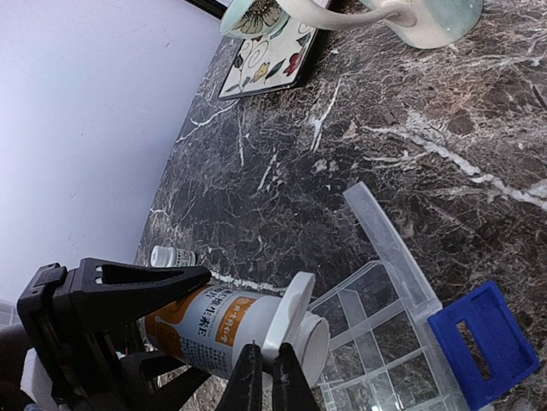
Give me the depth of the spot at <434, 255>. Use millimeters. No need to be exact.

132

Depth of the spot at <481, 233> from the viewer (millimeters)? No need to be exact.

116

Work out which of the spot at <33, 84> and the spot at <306, 135> is closer to the camera.

spot at <306, 135>

Estimate depth: the spot at <86, 251>. Use millimeters. No need to be exact.

596

